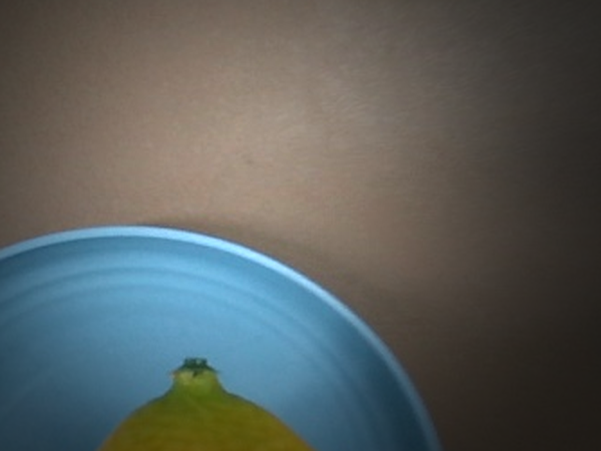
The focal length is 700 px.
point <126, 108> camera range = 8.8 in
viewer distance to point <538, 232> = 9.4 in
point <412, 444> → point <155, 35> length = 6.0 in
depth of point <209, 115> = 8.9 in
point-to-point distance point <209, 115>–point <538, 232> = 4.6 in
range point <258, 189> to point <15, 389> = 3.9 in
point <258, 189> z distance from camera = 9.0 in
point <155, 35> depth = 8.8 in
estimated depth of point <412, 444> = 8.3 in
